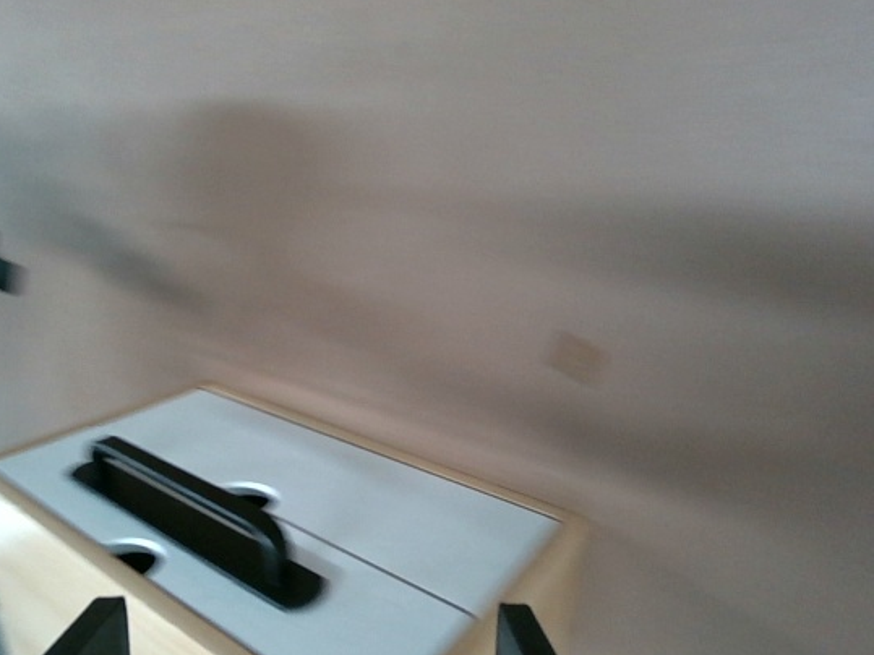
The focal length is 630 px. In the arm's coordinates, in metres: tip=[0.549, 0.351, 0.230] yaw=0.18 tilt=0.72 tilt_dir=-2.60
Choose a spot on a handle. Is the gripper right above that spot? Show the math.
Handle: pixel (197, 522)
Where the gripper would land: (613, 375)
Gap right in the picture ≈ -0.157 m
Gap up in the picture ≈ -0.071 m
Picture right, in the arm's axes = (cos(yaw), sin(yaw)) = (cos(0.18), sin(0.18)) = (0.984, 0.179)
Picture up, in the arm's axes = (-sin(yaw), cos(yaw)) = (-0.179, 0.984)
Move = gap right * picture right + gap up * picture up = -0.157 * (0.984, 0.179) + (-0.071) * (-0.179, 0.984) = (-0.142, -0.098) m
Target = tip + move = (0.549, 0.351) + (-0.142, -0.098) = (0.407, 0.253) m
Length of the move = sqrt((-0.142)^2 + (-0.098)^2) = 0.173 m
Lined up (within 0.02 m)? 0.173 >= 0.02, so no
